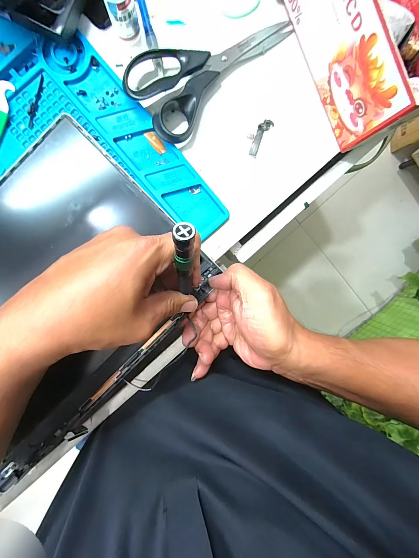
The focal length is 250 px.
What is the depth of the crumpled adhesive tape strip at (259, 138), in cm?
26.6
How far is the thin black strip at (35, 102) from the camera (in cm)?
24.6
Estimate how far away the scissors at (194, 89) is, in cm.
24.6
